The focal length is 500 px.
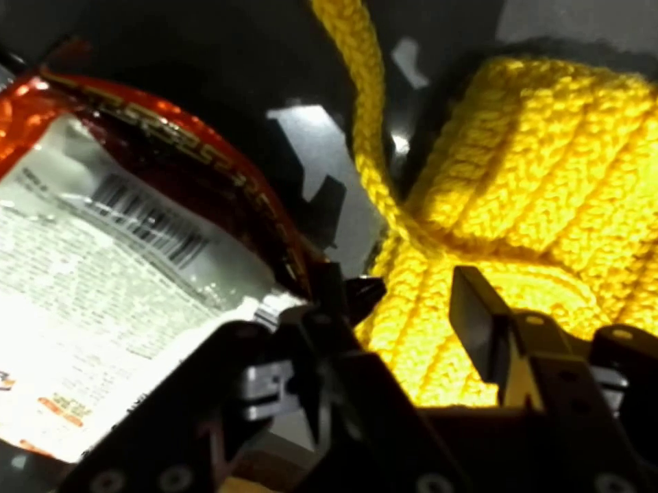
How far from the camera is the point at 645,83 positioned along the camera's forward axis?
0.182m

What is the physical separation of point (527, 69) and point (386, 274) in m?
0.094

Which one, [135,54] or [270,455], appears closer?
[135,54]

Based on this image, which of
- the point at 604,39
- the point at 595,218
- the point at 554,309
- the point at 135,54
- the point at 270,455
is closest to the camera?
the point at 135,54

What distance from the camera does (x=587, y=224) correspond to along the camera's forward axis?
8.04 inches

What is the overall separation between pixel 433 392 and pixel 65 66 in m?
0.204

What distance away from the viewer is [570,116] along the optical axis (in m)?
0.172

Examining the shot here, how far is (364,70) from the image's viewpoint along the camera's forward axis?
0.168m

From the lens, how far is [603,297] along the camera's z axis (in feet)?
0.750

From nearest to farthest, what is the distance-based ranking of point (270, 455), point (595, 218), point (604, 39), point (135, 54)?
point (135, 54)
point (604, 39)
point (595, 218)
point (270, 455)

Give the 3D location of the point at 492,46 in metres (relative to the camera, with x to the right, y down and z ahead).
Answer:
(0.057, -0.070, 0.178)

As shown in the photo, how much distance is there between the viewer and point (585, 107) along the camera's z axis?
17.3 cm

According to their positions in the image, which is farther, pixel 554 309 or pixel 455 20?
pixel 554 309

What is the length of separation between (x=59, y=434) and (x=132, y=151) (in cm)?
13.6

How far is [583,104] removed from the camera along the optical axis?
172 millimetres

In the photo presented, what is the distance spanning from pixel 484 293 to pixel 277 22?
0.351 feet

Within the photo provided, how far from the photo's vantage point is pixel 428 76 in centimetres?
18.1

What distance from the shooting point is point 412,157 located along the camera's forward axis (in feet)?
0.650

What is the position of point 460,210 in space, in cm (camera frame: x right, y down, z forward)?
(4.9, -1.4, 19.2)

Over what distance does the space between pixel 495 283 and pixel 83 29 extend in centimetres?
17.7

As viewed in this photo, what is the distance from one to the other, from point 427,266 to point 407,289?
0.014 meters

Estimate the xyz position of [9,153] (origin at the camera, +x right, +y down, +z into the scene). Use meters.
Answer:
(-0.092, -0.027, 0.142)

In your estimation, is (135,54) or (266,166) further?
(266,166)
